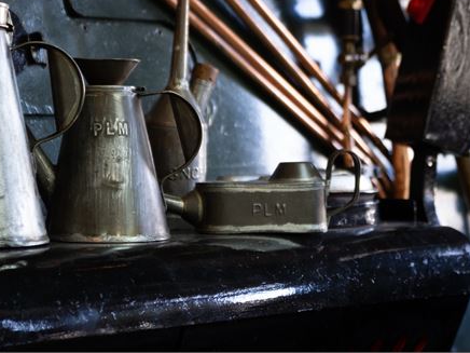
what depth is pixel (187, 271) at -> 1.90 m
Between the metal funnel at (107, 70) and pixel (384, 52), how far is it? -> 1.01 m
What's the depth to the metal funnel at (107, 70)? -> 2.05 m
Which has the larger depth value, pixel (201, 265) or pixel (384, 52)? -> Pixel (384, 52)
camera to pixel (1, 96) distance pls -> 1.92 m
Give an estimate of the distance between pixel (1, 96) and pixel (187, 271). -> 0.29 m
